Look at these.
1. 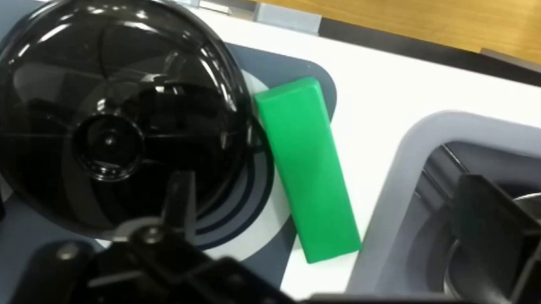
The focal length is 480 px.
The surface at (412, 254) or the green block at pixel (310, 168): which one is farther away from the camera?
The surface at (412, 254).
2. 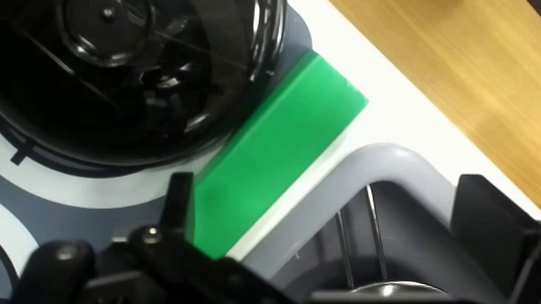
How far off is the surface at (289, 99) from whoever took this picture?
Approximately 0.178 meters.
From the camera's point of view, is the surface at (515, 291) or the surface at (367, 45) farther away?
The surface at (367, 45).
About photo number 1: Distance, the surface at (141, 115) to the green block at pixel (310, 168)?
Approximately 0.081 meters.
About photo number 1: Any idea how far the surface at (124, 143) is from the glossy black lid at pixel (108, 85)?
Approximately 0.027 meters.
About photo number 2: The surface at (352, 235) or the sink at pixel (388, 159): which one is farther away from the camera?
The surface at (352, 235).
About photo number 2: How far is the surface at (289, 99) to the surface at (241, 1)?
Approximately 0.039 meters.
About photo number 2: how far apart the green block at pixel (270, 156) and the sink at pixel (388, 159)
Approximately 0.054 meters.
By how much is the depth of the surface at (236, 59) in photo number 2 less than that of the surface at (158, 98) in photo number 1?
0.030 meters.
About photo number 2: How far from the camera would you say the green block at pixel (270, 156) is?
Approximately 0.184 meters.
